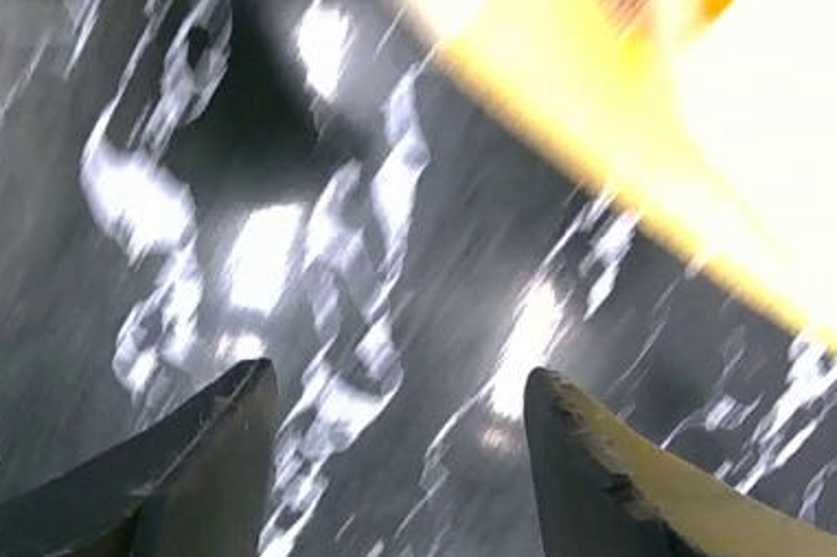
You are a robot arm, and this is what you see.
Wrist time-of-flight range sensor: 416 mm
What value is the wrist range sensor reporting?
416 mm
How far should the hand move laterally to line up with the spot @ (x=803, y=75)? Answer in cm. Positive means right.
+10.3
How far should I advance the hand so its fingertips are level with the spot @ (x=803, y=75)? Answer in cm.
10.2
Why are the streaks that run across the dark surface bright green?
They are white, not green.
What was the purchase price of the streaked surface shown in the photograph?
The photograph does not show what the surface cost, so I cannot tell.
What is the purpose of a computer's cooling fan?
A cooling fan moves air through the computer to carry heat away from its components.
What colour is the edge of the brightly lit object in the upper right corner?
The edge of that object is yellow.
